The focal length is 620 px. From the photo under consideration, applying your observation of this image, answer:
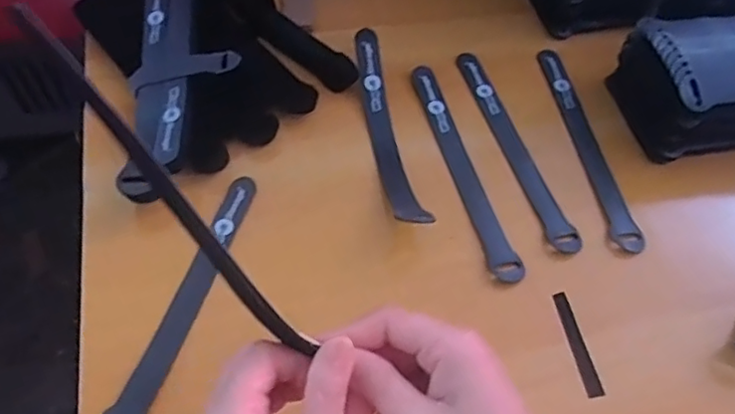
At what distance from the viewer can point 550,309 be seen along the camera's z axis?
0.429m

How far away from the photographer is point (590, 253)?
0.454m

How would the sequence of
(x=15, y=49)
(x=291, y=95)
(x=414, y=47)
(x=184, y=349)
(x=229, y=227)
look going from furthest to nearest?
(x=15, y=49)
(x=414, y=47)
(x=291, y=95)
(x=229, y=227)
(x=184, y=349)

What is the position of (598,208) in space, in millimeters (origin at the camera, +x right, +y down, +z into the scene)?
(176, 1, 475)

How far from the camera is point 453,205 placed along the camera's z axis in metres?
0.467

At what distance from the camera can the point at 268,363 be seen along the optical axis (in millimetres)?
284

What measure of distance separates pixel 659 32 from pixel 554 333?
0.249 metres

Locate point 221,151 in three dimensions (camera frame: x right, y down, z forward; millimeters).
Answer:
(-110, -42, 465)

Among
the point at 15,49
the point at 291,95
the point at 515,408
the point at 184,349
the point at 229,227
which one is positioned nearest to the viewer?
the point at 515,408

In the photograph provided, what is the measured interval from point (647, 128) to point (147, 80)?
404 mm

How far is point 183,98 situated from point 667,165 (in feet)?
1.269

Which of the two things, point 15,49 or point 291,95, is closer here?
point 291,95

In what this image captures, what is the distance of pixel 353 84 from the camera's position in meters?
0.522

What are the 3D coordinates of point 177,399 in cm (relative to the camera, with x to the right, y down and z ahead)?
(-11.6, 11.8, 38.3)

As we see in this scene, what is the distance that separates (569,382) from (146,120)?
1.156 feet

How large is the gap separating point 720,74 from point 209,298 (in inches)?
15.49

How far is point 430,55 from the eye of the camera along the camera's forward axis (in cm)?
55.7

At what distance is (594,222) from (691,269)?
0.241ft

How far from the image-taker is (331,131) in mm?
498

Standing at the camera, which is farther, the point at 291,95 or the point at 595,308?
the point at 291,95

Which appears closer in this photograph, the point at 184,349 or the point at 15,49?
the point at 184,349

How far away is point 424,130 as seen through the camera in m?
0.506

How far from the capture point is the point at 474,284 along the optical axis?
0.436 m
